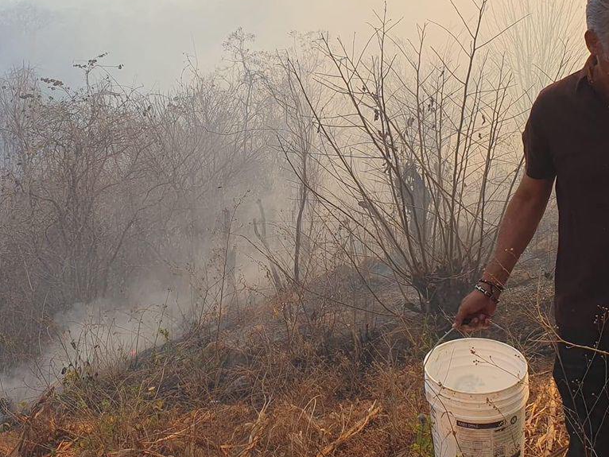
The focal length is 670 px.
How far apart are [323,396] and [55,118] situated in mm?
8851

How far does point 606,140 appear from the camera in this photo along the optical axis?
1.92 m

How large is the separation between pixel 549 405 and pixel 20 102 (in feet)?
48.7

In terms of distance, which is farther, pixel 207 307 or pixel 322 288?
pixel 207 307

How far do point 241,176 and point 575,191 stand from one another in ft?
42.2

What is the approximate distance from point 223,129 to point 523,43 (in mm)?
7120

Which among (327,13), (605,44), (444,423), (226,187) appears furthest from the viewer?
(327,13)

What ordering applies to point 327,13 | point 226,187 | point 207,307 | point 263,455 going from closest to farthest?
point 263,455 → point 207,307 → point 226,187 → point 327,13

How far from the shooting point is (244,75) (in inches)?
660

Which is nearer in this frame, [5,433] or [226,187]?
[5,433]

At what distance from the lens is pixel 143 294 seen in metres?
12.6

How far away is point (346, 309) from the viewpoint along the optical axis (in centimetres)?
693

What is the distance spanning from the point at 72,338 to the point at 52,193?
3.09 meters

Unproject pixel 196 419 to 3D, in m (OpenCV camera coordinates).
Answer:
(-0.85, 1.49, 5.21)

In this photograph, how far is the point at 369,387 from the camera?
16.7ft

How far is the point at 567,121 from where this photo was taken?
1.99 meters

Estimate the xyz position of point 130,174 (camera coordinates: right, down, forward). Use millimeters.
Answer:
(-3352, -1038, 12772)

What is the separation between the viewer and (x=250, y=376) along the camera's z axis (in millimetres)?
6146

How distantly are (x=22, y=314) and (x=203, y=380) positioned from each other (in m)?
6.60

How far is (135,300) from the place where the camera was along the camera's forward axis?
1248cm

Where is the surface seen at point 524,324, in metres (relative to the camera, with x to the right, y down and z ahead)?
(1.76, 0.77, 5.48)

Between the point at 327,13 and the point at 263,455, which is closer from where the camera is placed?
the point at 263,455

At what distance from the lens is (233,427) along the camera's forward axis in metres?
5.06
